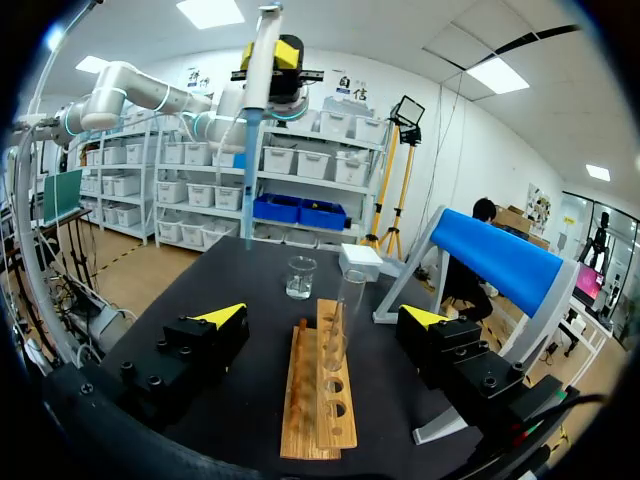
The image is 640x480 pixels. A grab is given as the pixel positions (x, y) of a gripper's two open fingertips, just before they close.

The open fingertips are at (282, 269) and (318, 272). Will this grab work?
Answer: Yes

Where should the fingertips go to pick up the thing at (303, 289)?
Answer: [[282, 271], [318, 276]]

